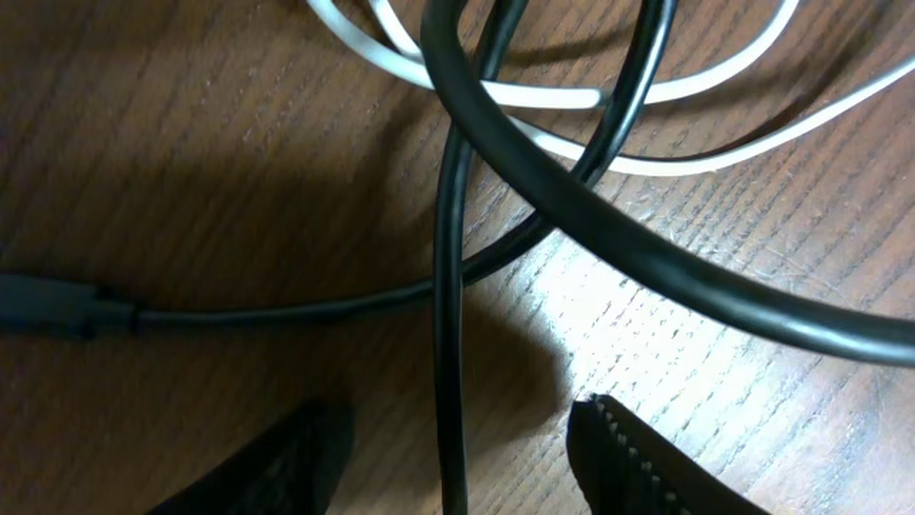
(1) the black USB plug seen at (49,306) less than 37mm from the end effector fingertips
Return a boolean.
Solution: False
